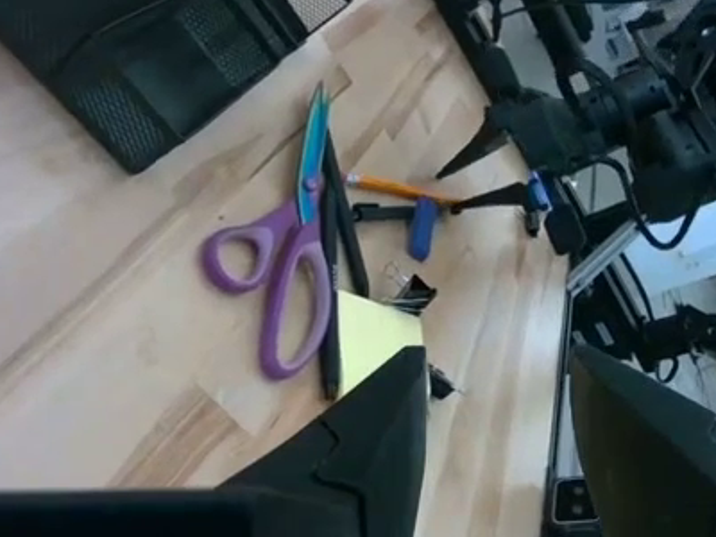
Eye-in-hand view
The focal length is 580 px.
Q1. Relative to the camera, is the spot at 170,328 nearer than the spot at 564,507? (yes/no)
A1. Yes

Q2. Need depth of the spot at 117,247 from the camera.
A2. 24.4 cm

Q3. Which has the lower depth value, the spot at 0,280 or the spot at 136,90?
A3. The spot at 0,280

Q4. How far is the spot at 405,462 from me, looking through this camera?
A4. 8.1 cm

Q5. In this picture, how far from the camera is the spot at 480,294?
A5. 42.8 cm

